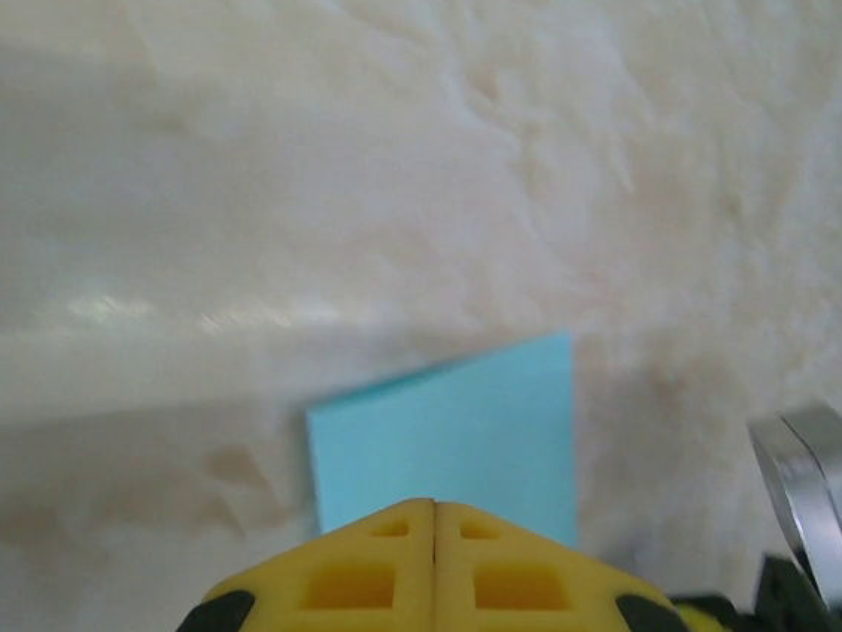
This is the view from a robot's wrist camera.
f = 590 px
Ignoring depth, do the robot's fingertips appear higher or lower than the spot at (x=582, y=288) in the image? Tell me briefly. In the image, the robot's fingertips appear lower than the spot at (x=582, y=288).
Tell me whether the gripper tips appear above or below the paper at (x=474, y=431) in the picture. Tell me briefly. The gripper tips appear below the paper at (x=474, y=431) in the picture.
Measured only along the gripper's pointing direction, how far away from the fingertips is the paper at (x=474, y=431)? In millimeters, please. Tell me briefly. Around 67 millimeters forward.
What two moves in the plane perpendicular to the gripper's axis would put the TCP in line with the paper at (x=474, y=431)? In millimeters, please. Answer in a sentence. The gripper should go 11 millimeters right and 31 millimeters down.
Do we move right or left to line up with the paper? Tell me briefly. Right for the paper.
